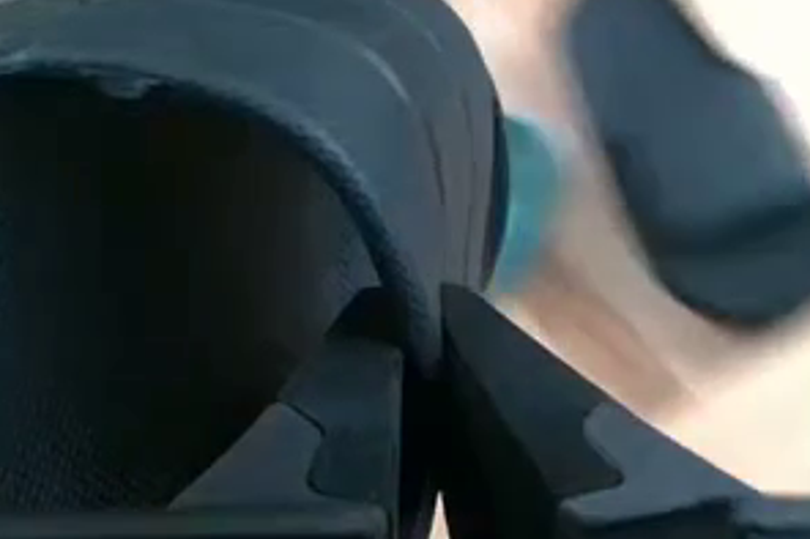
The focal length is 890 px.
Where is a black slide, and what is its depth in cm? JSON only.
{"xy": [723, 201], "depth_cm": 43.5}
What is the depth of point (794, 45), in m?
0.508
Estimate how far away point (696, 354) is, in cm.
45.3
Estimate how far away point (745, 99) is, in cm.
44.5
